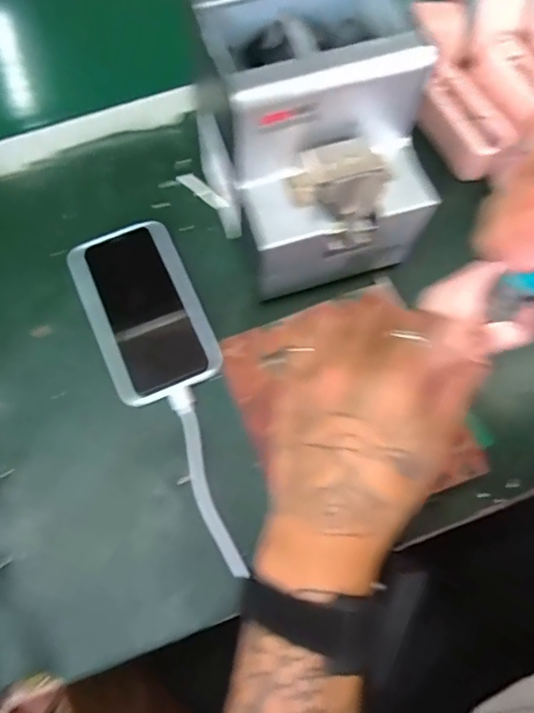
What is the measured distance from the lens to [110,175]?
16.90 inches

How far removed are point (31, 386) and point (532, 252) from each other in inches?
13.11

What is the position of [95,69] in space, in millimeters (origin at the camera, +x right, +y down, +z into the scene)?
(-252, -420, 731)

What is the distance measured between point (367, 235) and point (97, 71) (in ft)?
1.969

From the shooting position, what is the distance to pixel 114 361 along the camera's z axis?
369 mm

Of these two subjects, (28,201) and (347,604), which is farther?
(28,201)

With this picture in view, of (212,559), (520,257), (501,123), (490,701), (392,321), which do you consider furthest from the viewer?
(501,123)

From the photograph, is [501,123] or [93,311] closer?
[93,311]

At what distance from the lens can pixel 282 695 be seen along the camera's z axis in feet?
0.763

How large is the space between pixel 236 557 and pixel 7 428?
7.42 inches

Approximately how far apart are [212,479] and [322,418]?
0.123 metres

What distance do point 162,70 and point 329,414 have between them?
72.7 centimetres

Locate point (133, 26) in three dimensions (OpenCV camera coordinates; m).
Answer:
(-0.191, -0.466, 0.711)

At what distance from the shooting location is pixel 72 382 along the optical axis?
14.92 inches

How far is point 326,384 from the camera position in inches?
10.54

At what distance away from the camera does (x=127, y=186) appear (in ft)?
1.409

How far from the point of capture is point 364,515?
25.0 cm

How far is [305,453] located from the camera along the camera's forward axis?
0.865 ft

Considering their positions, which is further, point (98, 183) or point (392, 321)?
point (98, 183)

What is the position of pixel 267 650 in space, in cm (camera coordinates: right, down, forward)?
(0.0, 14.2, 24.2)

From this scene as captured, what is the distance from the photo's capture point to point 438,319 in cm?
32.1

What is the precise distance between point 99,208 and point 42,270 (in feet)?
0.237

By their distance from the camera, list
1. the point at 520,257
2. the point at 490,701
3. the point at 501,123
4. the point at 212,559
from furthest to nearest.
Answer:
1. the point at 501,123
2. the point at 490,701
3. the point at 212,559
4. the point at 520,257
